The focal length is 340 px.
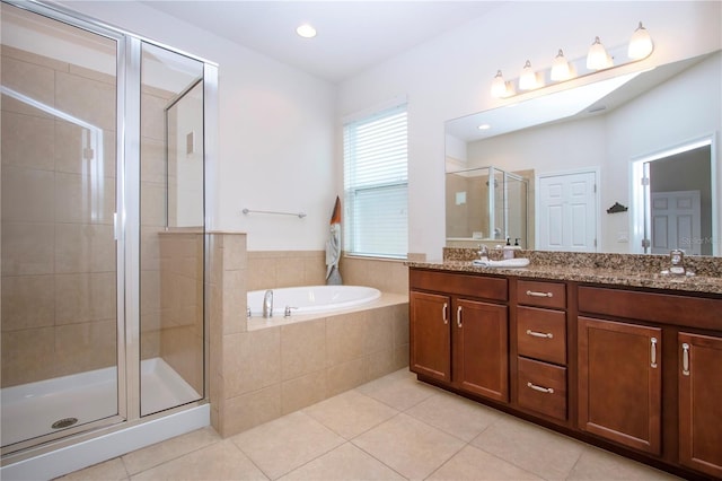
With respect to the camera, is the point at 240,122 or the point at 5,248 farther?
the point at 240,122

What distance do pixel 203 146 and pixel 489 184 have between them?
2055mm

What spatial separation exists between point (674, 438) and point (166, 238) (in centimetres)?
287

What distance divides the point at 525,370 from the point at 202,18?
334cm

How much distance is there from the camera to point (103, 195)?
7.41ft

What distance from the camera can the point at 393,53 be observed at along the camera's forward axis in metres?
3.19

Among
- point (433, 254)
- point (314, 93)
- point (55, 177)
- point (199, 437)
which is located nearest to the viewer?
point (199, 437)

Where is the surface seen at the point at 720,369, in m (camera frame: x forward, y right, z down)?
(1.35, 1.41, 0.51)

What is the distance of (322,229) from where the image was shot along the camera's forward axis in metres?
3.68

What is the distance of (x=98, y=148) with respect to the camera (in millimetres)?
2215

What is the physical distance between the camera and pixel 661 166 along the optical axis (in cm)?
188

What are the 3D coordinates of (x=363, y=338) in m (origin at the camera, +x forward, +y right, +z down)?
(2.49, 0.02, 0.71)

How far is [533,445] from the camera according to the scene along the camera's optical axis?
1749 mm

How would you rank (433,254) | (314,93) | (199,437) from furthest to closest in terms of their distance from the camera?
(314,93) → (433,254) → (199,437)

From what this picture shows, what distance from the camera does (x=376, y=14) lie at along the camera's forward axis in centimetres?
261

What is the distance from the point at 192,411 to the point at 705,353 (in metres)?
2.44

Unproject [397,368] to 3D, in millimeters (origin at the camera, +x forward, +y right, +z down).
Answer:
(2740, 292, 1020)

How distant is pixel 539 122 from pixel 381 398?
2139mm

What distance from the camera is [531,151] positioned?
237 centimetres

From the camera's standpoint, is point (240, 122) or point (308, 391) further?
point (240, 122)

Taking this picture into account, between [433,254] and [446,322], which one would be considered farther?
[433,254]

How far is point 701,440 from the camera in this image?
1.39 metres

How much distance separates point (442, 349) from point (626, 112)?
5.91 feet
